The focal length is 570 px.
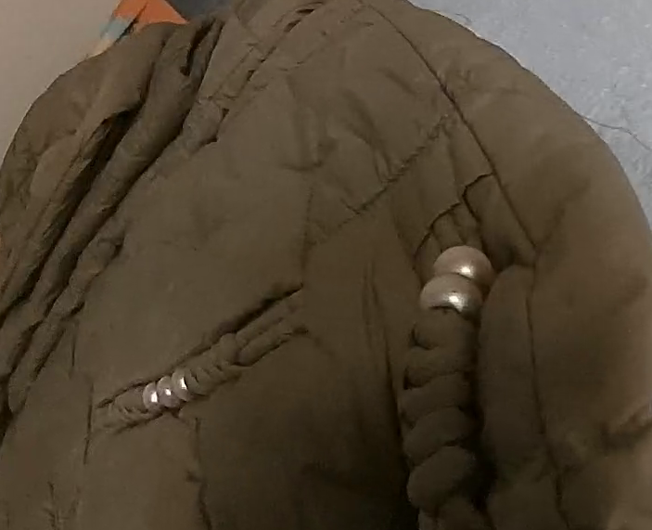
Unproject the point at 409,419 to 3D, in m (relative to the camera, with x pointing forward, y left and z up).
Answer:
(0.104, -0.015, -0.029)

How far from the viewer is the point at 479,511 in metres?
0.084

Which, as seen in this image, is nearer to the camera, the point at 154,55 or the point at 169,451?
the point at 169,451

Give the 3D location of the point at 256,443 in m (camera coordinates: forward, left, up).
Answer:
(0.147, 0.020, -0.046)

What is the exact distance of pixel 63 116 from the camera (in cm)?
41.6

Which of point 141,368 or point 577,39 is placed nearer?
point 577,39

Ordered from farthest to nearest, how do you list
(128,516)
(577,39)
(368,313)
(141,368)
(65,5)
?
(65,5)
(141,368)
(128,516)
(577,39)
(368,313)

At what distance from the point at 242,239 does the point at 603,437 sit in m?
0.137

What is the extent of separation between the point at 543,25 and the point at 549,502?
164mm

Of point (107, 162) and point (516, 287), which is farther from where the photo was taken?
point (107, 162)

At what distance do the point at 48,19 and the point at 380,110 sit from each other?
127.0cm

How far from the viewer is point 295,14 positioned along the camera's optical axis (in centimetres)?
29.3

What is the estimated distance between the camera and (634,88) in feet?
0.434

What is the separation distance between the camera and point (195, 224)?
23.0cm

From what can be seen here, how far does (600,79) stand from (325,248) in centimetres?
9.1

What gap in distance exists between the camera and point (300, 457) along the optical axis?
136mm

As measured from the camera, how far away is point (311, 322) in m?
0.148

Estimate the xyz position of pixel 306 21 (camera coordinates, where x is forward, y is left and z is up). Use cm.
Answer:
(25.8, 1.5, 11.6)

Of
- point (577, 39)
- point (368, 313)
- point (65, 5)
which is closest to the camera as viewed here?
point (368, 313)

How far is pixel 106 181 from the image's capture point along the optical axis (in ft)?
1.139

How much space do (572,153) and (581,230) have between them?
0.020 meters

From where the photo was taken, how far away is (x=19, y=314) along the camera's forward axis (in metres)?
0.396

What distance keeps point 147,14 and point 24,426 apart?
0.578 meters
